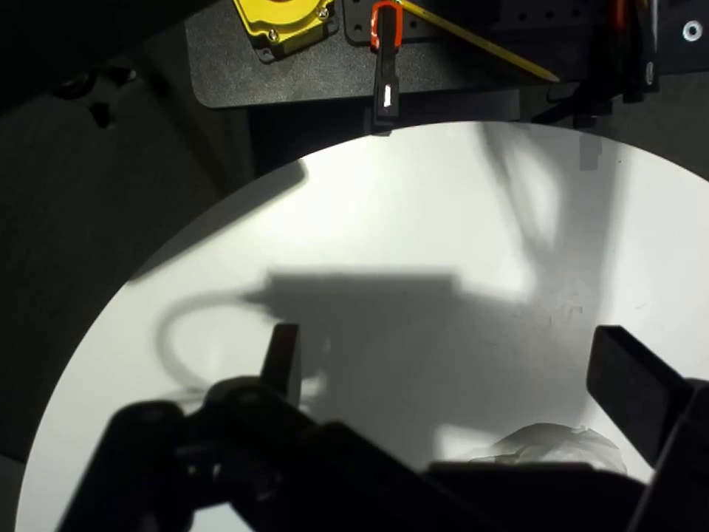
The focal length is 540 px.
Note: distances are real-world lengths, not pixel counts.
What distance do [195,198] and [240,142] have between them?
0.638 ft

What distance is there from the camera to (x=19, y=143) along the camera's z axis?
1.43m

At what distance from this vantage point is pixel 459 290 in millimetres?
571

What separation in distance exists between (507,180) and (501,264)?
8.7cm

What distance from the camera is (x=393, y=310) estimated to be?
1.867 feet

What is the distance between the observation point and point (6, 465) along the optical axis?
60.24 inches

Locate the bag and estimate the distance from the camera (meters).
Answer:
(560, 441), 0.572 meters

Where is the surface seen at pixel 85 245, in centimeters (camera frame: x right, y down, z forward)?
(-73.4, -5.5, 146.6)

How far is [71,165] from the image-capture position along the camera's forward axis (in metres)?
1.44

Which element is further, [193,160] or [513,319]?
[193,160]

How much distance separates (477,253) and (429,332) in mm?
97

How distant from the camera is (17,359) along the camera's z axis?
150.1 centimetres

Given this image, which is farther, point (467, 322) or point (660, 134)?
point (660, 134)

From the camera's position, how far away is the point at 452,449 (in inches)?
23.13

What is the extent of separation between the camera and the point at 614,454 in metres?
0.58

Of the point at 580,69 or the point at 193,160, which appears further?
the point at 193,160

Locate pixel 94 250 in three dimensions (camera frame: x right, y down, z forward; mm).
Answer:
(-709, -41, 1468)

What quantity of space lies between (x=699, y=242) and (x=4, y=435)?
5.687 feet
